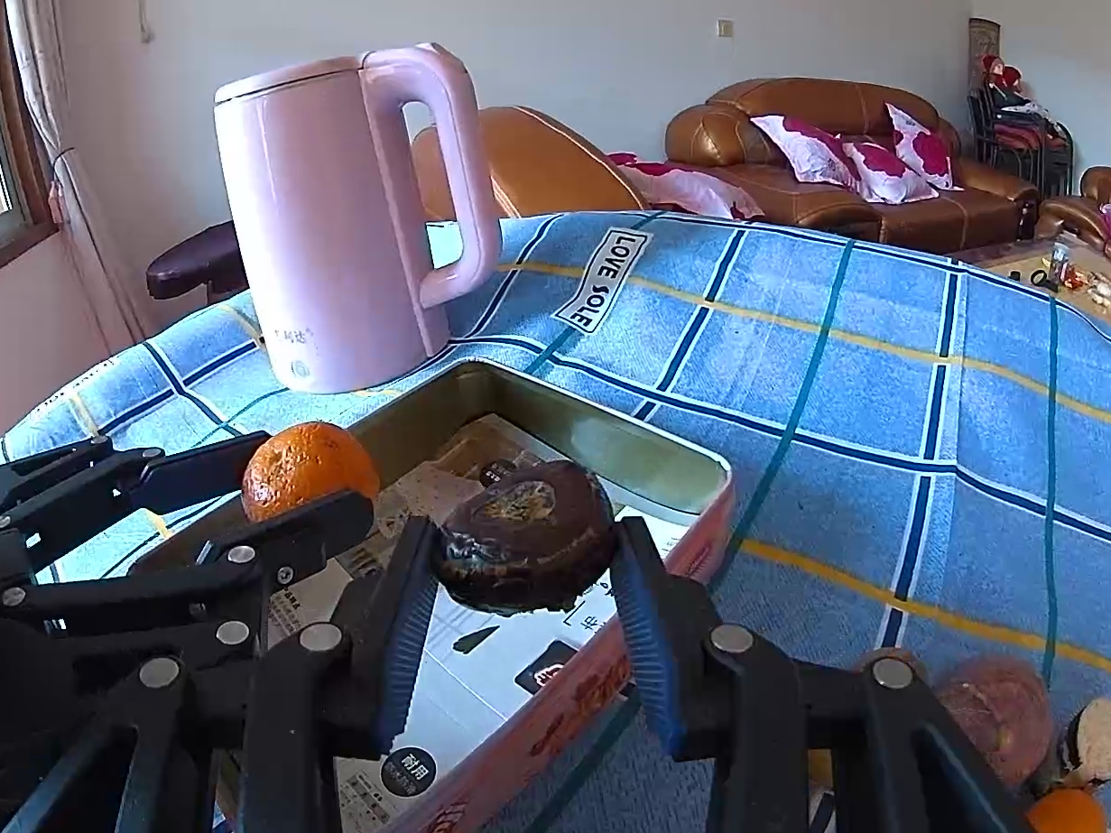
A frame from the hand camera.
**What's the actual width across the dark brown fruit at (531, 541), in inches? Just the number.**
1.3

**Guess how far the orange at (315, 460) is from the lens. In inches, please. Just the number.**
6.4

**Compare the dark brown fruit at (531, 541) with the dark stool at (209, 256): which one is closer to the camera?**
dark brown fruit

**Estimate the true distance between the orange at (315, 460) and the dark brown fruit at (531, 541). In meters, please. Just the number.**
0.089

